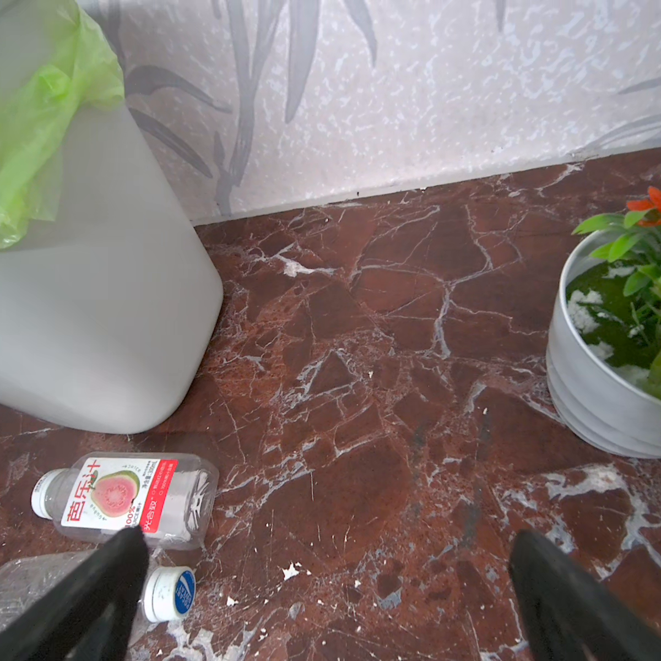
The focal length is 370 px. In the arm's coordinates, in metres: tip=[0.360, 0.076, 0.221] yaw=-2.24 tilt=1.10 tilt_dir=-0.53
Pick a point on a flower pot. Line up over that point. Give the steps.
Flower pot: at (614, 416)
Where the gripper would land: (395, 589)
Offset right in the picture: about 0.139 m
Offset up in the picture: about 0.071 m
Picture right, in the arm's axes = (cos(yaw), sin(yaw)) = (cos(-2.24), sin(-2.24)) = (-0.620, -0.784)
Picture up, in the arm's axes = (-sin(yaw), cos(yaw)) = (0.784, -0.620)
Move = offset right * picture right + offset up * picture up = 0.139 * (-0.620, -0.784) + 0.071 * (0.784, -0.620) = (-0.031, -0.153) m
Goal = tip + move = (0.360, 0.076) + (-0.031, -0.153) = (0.329, -0.077) m
Length of the move = sqrt((-0.031)^2 + (-0.153)^2) = 0.156 m
Lined up to begin with (within 0.02 m)? 0.156 >= 0.02, so no
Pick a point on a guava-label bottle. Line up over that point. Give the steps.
Guava-label bottle: at (118, 489)
Where the gripper would land: (395, 589)
Offset right in the picture: about -0.210 m
Offset up in the picture: about 0.064 m
Picture right, in the arm's axes = (cos(yaw), sin(yaw)) = (cos(-2.24), sin(-2.24)) = (-0.620, -0.784)
Picture up, in the arm's axes = (-sin(yaw), cos(yaw)) = (0.784, -0.620)
Move = offset right * picture right + offset up * picture up = -0.210 * (-0.620, -0.784) + 0.064 * (0.784, -0.620) = (0.180, 0.125) m
Goal = tip + move = (0.360, 0.076) + (0.180, 0.125) = (0.540, 0.201) m
Length of the move = sqrt(0.180^2 + 0.125^2) = 0.219 m
Lined up to begin with (within 0.02 m)? 0.219 >= 0.02, so no
